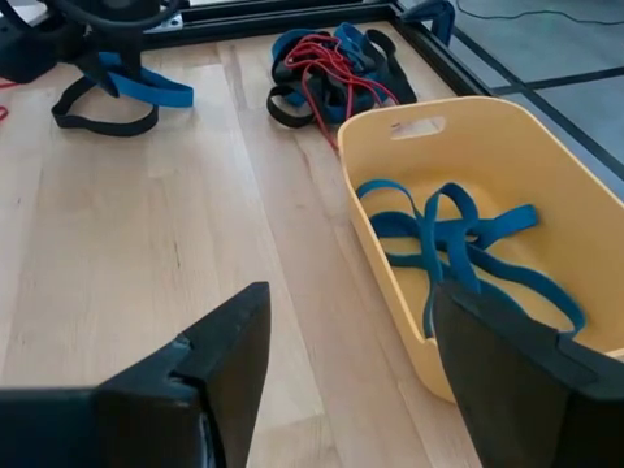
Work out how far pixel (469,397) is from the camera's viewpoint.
86 mm, roughly.
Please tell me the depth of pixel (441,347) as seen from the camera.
About 99 mm.
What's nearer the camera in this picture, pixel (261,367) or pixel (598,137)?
Pixel (261,367).
